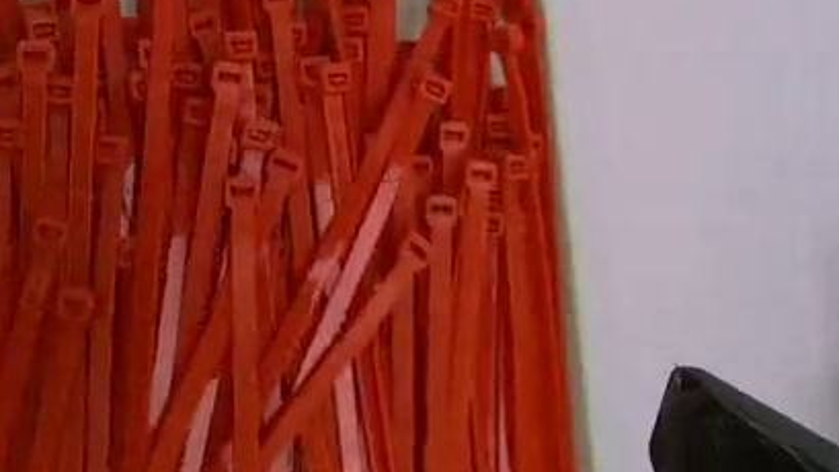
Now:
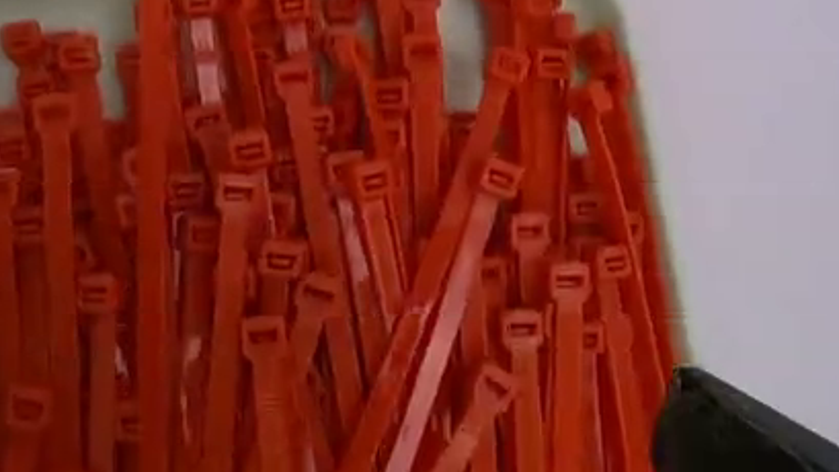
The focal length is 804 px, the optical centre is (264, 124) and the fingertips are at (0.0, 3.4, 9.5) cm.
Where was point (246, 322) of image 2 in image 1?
[229, 180]
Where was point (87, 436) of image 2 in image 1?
[94, 261]
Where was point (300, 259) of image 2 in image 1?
[274, 136]
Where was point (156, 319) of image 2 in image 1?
[156, 174]
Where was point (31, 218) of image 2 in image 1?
[60, 85]
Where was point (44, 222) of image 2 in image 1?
[72, 88]
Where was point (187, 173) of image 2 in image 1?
[188, 63]
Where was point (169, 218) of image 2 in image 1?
[171, 97]
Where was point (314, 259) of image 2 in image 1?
[285, 138]
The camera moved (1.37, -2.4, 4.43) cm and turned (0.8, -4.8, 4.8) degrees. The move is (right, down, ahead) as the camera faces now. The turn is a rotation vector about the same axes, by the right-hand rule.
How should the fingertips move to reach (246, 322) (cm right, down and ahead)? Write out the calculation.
Same point in image 1: (229, 180)
Lens distortion: small
Without the rotation = (229, 180) rotated by (-0.8, 4.8, -4.8) degrees = (302, 191)
Disparity in y = 191 - 322 = -131 px
Pixels from centre = 191 - 124 = 67 px
Depth = (focal length * move down - pixels from centre * move ahead) / disparity = (804 * (-2.4) - 67 * 4.43) / (-131) = (-1929.6 - 296.81) / (-131) = -2226.41 / (-131) = 17.0 cm
Right of the camera = (x - centre x) * depth / focal length = (246 - 264) * 17.0 / 804 = -0.4 cm
Down from the camera = (y - centre y) * depth / focal length = (322 - 124) * 17.0 / 804 = 4.2 cm
Offset = (right, down, depth) - fingertips = (-0.4, 4.2, 17.0) - (0.0, 3.4, 9.5) = (-0.4, 0.8, 7.5) cm
Between the fingers? no
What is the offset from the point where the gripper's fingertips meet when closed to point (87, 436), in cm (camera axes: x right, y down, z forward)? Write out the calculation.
Same point in image 1: (94, 261)
Lens distortion: small
Without the rotation = (94, 261) rotated by (-0.8, 4.8, -4.8) degrees = (175, 281)
Disparity in y = 281 - 436 = -155 px
Pixels from centre = 281 - 124 = 157 px
Depth = (focal length * move down - pixels from centre * move ahead) / disparity = (804 * (-2.4) - 157 * 4.43) / (-155) = (-1929.6 - 695.51) / (-155) = -2625.11 / (-155) = 16.9 cm
Right of the camera = (x - centre x) * depth / focal length = (87 - 264) * 16.9 / 804 = -3.7 cm
Down from the camera = (y - centre y) * depth / focal length = (436 - 124) * 16.9 / 804 = 6.6 cm
Offset = (right, down, depth) - fingertips = (-3.7, 6.6, 16.9) - (0.0, 3.4, 9.5) = (-3.7, 3.2, 7.4) cm
Between the fingers? no
